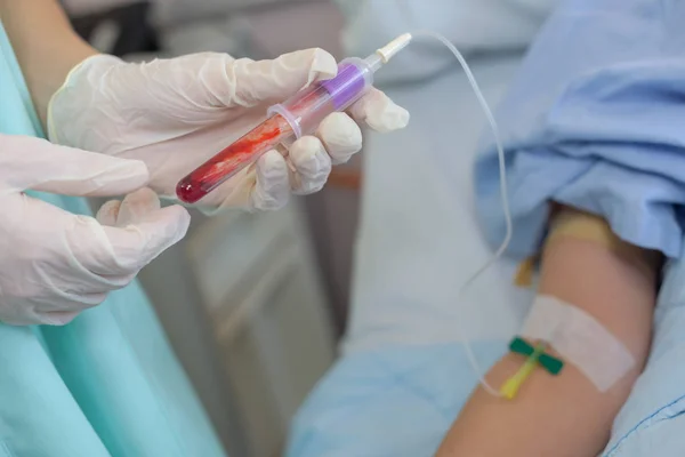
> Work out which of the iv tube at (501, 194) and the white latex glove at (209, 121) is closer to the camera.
the white latex glove
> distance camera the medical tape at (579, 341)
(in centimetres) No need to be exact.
57 cm
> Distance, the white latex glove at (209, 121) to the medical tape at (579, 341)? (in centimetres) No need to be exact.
22 cm
